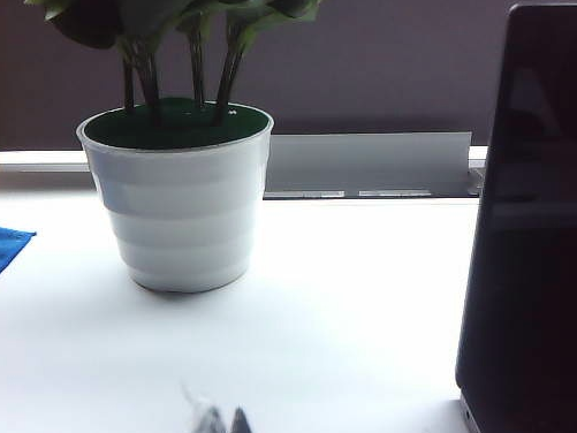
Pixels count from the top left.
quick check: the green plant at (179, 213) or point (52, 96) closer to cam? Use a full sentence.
Comparing how far the green plant at (179, 213) and point (52, 96) are from the camera, the nearer is the green plant at (179, 213).
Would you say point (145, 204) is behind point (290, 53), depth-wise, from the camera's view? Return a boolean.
False
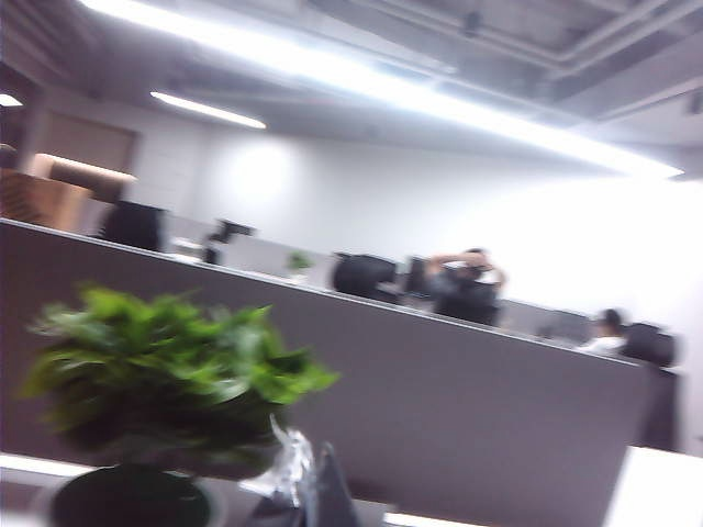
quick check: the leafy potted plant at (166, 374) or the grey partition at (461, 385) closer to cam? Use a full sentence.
Comparing how far the leafy potted plant at (166, 374) and the grey partition at (461, 385) are from the camera, the nearer is the leafy potted plant.
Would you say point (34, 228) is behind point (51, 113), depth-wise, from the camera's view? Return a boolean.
False
